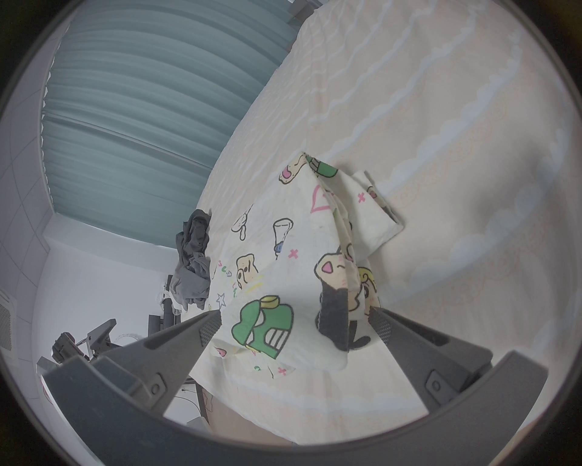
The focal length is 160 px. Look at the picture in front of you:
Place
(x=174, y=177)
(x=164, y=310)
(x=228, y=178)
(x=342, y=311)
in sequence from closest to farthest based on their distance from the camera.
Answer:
1. (x=342, y=311)
2. (x=228, y=178)
3. (x=174, y=177)
4. (x=164, y=310)

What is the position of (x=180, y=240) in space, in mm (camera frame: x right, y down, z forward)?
(-502, 34, 627)

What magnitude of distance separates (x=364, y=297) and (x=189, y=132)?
5.644 feet

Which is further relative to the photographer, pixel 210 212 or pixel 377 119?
pixel 210 212

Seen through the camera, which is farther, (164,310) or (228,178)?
(164,310)

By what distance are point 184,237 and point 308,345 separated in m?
0.71

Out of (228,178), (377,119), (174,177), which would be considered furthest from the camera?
(174,177)

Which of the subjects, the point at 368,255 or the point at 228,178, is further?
the point at 228,178

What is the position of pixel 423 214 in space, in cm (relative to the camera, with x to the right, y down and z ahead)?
(9.1, -1.3, 8.8)

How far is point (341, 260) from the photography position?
0.281 feet

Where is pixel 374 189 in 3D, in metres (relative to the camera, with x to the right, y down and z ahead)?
(0.071, -0.037, 0.120)

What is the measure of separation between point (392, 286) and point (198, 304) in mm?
531

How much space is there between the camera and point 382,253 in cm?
10.5

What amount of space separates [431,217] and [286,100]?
443mm

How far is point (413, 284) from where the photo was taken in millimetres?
83

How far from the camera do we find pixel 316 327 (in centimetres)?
7.7

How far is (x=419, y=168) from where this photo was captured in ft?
0.31

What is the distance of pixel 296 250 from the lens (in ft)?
0.36

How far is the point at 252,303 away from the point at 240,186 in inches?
14.37

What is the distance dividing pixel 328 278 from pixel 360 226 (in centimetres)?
4.6

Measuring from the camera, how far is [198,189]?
1.60m

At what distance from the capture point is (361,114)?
145 millimetres

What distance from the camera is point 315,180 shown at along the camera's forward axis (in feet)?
0.35
